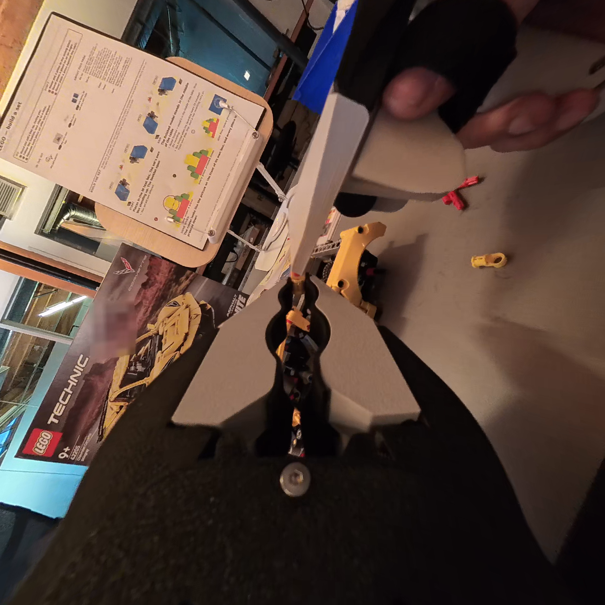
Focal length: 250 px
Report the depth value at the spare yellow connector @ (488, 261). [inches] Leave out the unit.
5.8
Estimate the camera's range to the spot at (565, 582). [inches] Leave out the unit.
3.1
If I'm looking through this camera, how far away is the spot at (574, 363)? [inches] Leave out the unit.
4.2
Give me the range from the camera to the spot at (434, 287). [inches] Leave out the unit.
7.0
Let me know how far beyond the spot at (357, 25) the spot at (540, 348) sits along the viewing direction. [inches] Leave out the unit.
1.7
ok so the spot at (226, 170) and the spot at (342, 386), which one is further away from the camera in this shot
spot at (226, 170)
